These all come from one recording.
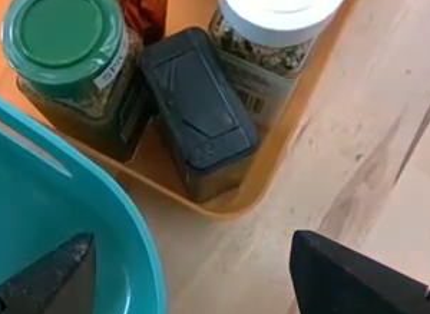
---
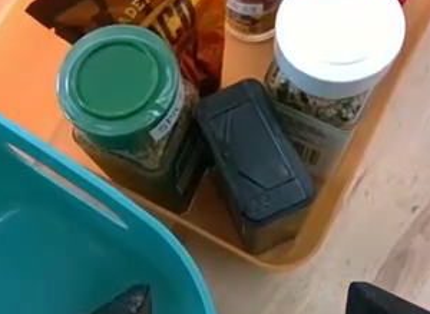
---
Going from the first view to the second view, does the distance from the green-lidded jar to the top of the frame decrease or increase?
increase

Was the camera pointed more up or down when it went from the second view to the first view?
down

